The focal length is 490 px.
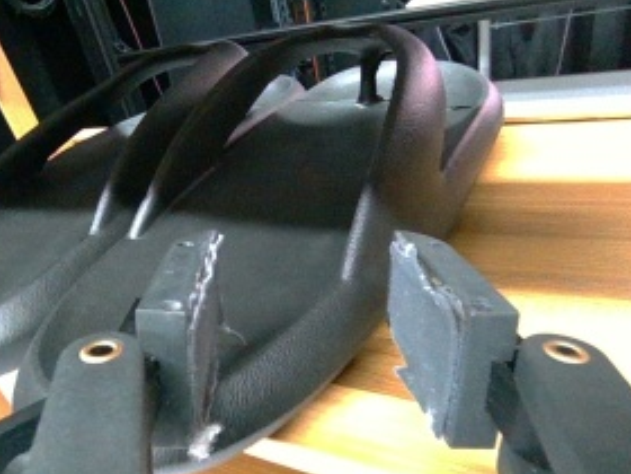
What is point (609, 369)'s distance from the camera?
0.218ft

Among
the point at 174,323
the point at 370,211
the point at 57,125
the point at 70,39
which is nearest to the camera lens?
the point at 174,323

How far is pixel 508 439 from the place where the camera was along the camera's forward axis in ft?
0.236

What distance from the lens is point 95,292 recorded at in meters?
0.154

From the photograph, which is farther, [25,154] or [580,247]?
[25,154]

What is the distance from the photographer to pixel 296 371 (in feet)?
0.378

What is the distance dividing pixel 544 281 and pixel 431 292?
92mm

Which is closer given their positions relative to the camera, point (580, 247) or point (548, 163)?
point (580, 247)

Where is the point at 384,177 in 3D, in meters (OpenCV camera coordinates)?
(0.017, -0.015, 0.130)

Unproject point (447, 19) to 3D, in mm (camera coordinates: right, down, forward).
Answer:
(275, -459, 1067)

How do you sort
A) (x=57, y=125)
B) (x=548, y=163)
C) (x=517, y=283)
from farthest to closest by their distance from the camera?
1. (x=57, y=125)
2. (x=548, y=163)
3. (x=517, y=283)

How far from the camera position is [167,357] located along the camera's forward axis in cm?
6.9

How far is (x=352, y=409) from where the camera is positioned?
12.0 centimetres

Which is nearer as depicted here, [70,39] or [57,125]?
[57,125]

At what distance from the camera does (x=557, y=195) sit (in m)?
0.198

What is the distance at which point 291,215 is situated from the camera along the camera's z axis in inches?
7.24

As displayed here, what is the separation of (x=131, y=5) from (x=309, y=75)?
0.783 m

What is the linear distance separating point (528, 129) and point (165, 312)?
0.230m

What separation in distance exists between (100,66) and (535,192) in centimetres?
151.6

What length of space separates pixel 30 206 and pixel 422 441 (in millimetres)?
195

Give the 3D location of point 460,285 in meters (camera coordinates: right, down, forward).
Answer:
(0.022, 0.008, 0.079)

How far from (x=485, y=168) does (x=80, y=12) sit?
148.0 cm

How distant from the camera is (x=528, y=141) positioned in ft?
0.792
